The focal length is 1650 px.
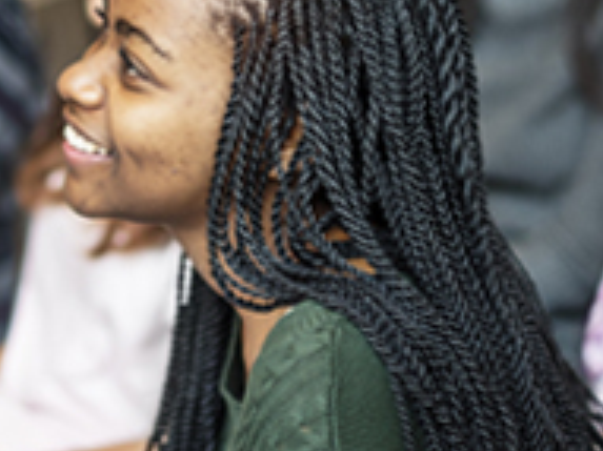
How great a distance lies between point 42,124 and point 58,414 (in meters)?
0.32

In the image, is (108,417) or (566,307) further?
(566,307)

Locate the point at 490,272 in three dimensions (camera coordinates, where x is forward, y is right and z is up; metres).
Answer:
(0.94, 0.11, -0.03)

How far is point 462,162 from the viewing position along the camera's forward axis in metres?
0.93

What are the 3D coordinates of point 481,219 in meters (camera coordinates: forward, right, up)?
(0.94, 0.10, 0.00)

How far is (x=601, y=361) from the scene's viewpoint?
1514mm

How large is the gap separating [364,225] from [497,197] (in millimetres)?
1006

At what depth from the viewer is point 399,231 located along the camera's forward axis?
91 centimetres

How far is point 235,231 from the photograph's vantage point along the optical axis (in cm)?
94

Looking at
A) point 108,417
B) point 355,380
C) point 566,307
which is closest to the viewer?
point 355,380

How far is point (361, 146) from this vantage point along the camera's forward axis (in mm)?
908

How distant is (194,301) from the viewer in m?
1.06

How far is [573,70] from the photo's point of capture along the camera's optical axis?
183 centimetres

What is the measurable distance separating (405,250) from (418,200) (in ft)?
0.09

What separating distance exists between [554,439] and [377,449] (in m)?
0.12

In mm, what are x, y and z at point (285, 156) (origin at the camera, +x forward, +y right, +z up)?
(914, -9, 38)

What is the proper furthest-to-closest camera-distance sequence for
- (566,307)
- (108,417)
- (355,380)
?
(566,307)
(108,417)
(355,380)

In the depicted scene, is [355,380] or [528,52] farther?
[528,52]

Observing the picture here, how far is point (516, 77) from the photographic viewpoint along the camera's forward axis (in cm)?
188

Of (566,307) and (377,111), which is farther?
(566,307)

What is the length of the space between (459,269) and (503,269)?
0.04 metres

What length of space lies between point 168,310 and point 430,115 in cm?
56

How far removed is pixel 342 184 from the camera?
2.95 feet
